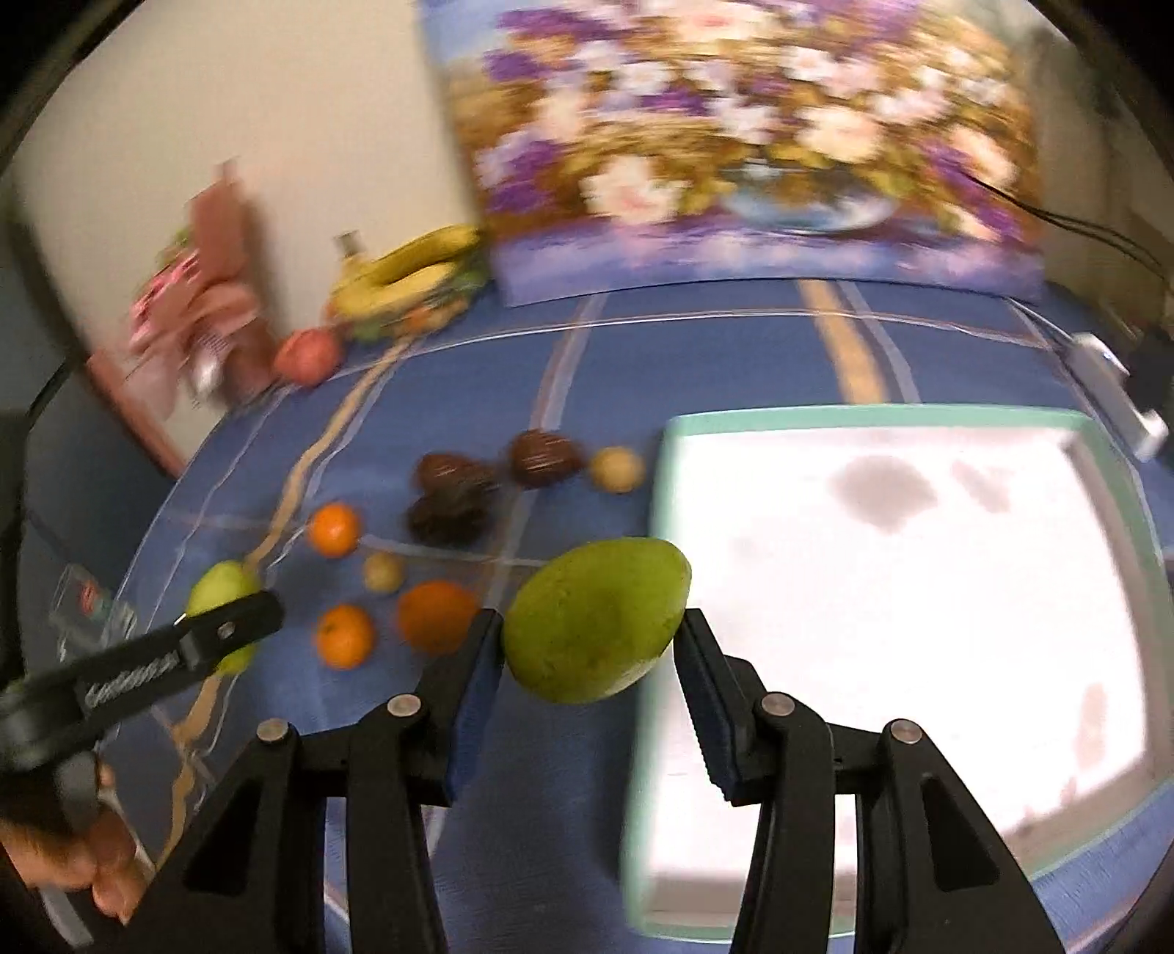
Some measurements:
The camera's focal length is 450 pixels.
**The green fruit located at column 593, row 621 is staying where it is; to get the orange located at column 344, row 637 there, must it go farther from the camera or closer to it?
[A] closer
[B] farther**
[A] closer

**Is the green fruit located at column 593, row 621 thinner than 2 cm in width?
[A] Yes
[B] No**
[B] No

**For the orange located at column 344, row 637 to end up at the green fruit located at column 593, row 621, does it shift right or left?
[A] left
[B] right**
[B] right

